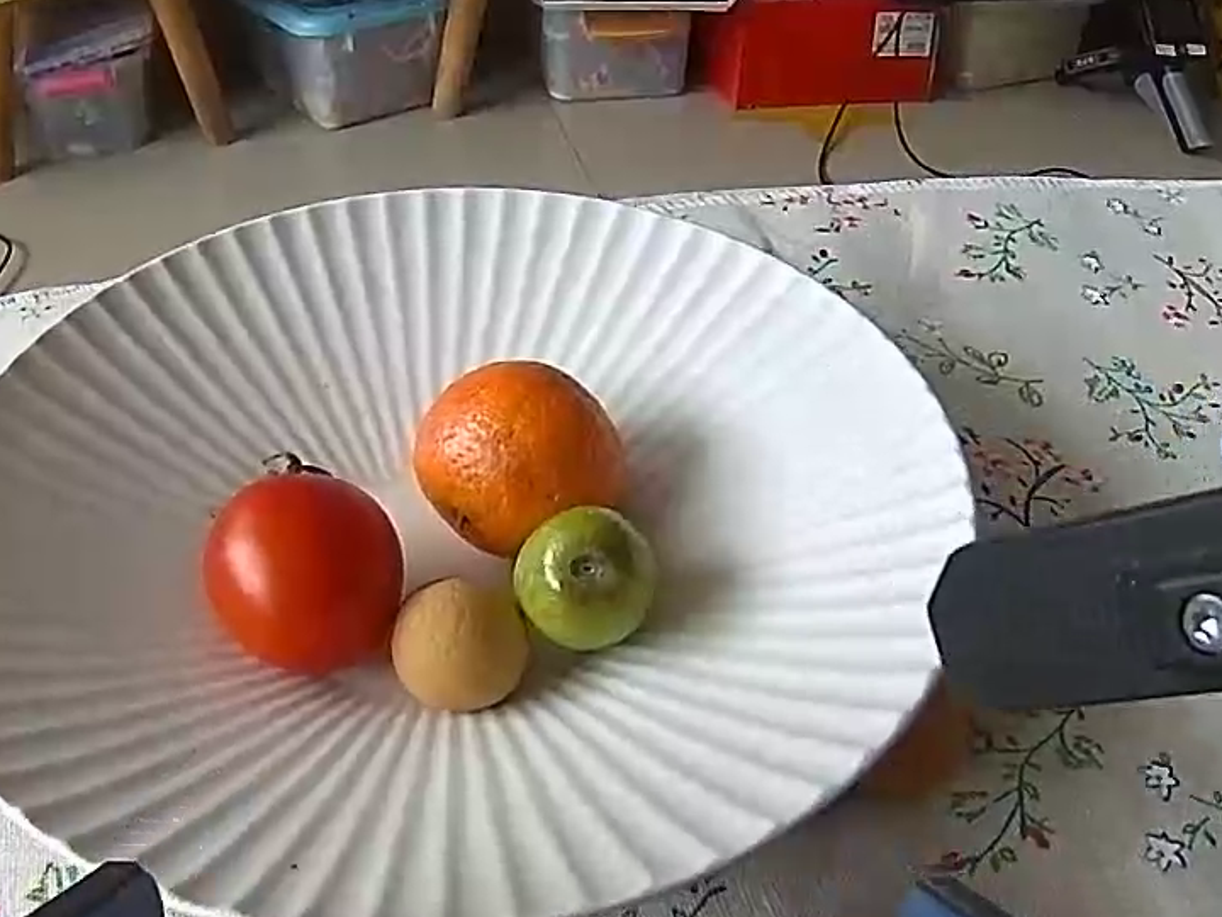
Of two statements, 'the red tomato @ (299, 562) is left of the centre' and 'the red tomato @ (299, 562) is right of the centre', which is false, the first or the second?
the second
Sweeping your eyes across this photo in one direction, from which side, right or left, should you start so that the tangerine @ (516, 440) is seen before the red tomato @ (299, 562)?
right
